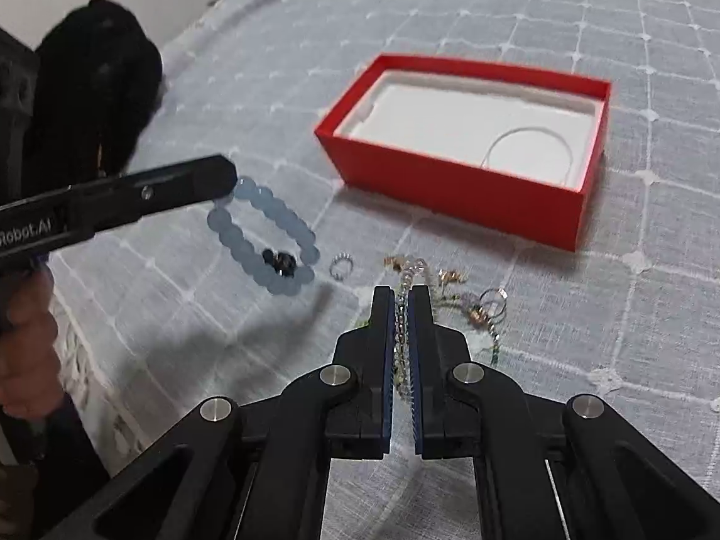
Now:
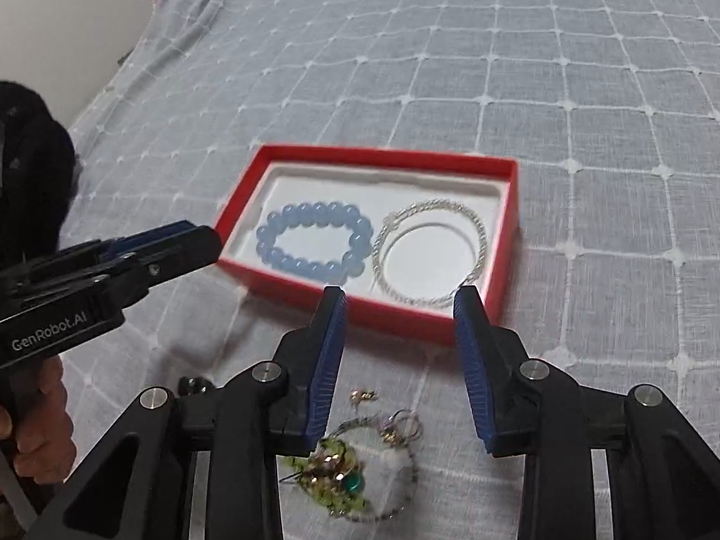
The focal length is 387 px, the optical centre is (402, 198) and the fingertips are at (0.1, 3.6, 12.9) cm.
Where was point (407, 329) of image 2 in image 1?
[499, 223]
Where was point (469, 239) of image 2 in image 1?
[567, 144]
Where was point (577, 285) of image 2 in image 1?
[653, 205]
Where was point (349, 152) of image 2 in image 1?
[463, 64]
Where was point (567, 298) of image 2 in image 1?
[643, 214]
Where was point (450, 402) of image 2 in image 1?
[536, 289]
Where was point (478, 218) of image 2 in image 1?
[575, 129]
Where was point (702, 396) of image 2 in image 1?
out of view
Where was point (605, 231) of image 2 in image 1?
[678, 168]
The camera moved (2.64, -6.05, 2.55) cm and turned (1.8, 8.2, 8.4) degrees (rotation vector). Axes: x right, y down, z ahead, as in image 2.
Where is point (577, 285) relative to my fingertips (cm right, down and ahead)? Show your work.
Same point in image 1: (653, 205)
Lens distortion: too large to triangulate
Estimated depth ≈ 20.6 cm
Right of the camera ≈ 10.3 cm
Down from the camera ≈ 5.1 cm
Offset = (right, down, depth) − fingertips = (10.3, 5.1, 20.6) − (0.1, 3.6, 12.9) = (10.2, 1.5, 7.7) cm
Is that point where the fingertips would close? no
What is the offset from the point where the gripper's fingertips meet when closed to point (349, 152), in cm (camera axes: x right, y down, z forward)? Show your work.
Same point in image 1: (463, 64)
Lens distortion: too large to triangulate
Estimated depth ≈ 24.5 cm
Right of the camera = (x − centre x) × depth / focal length = (349 − 402) × 24.5 / 387 = -3.4 cm
Down from the camera = (y − centre y) × depth / focal length = (152 − 198) × 24.5 / 387 = -2.9 cm
Offset = (right, down, depth) − fingertips = (-3.4, -2.9, 24.5) − (0.1, 3.6, 12.9) = (-3.5, -6.5, 11.6) cm
Is that point where the fingertips would close? no
